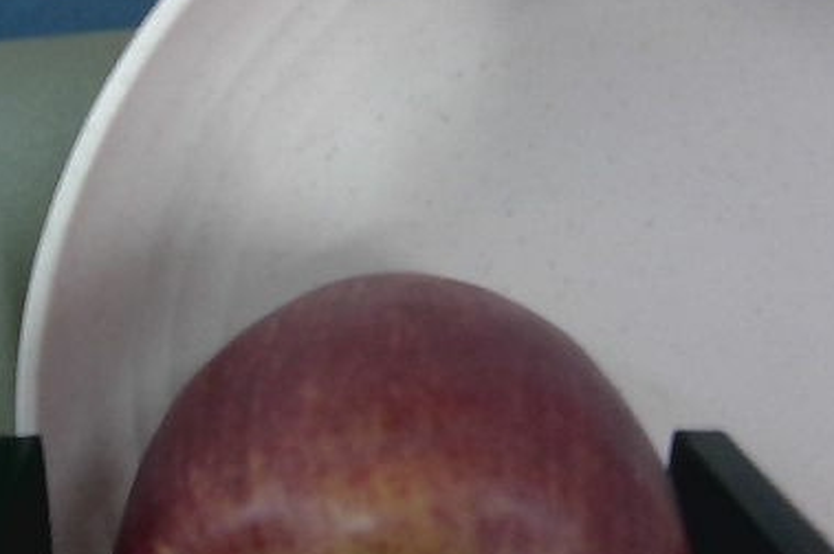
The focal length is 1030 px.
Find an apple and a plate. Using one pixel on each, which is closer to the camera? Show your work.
Apple: at (408, 526), depth: about 11.0 cm
Plate: at (553, 86), depth: about 15.7 cm
Depths: 11.0 < 15.7
Answer: apple
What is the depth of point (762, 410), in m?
0.171
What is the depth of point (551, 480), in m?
0.115
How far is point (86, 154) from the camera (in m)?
0.134
